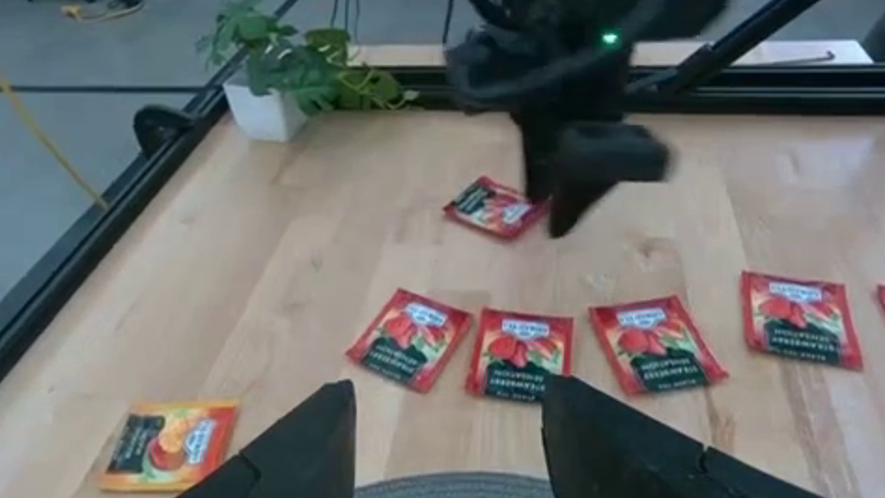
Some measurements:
A guess about which side of the red-and-green tea packet seen at (409, 340) the red tea packet seen at (658, 355) is on turned out incorrect. Which side was guessed, left or right?

left

If the gripper were directly over the red tea packet seen at (658, 355) but should be over the red-and-green tea packet seen at (409, 340), which way should it shift to correct the error, right or left?

left

